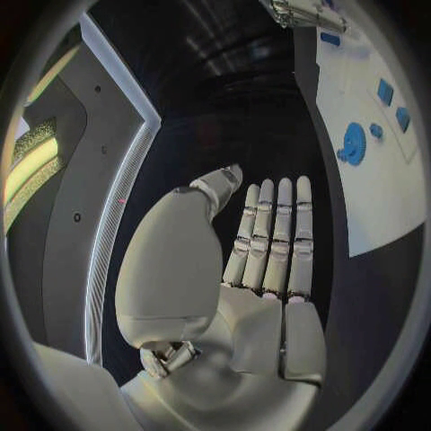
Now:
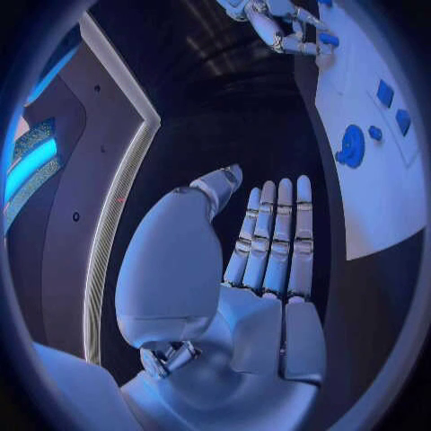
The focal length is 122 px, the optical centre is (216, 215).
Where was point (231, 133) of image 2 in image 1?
[231, 133]
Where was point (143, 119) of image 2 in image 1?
[143, 120]
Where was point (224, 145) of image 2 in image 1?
[225, 145]
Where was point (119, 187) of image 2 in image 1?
[120, 187]
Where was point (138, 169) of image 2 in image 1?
[139, 169]
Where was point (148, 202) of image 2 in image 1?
[149, 202]
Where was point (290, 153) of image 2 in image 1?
[290, 153]
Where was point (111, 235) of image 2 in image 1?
[112, 236]
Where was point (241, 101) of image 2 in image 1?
[241, 101]
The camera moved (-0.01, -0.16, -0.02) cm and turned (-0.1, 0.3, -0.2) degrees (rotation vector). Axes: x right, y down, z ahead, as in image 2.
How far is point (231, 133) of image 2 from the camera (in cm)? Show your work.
Match in image 1: (231, 133)
Lens distortion: too large to triangulate
Depth ≈ 84.3 cm
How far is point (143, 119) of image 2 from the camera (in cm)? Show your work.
Match in image 1: (143, 120)
Lens distortion: too large to triangulate
Depth ≈ 123.4 cm
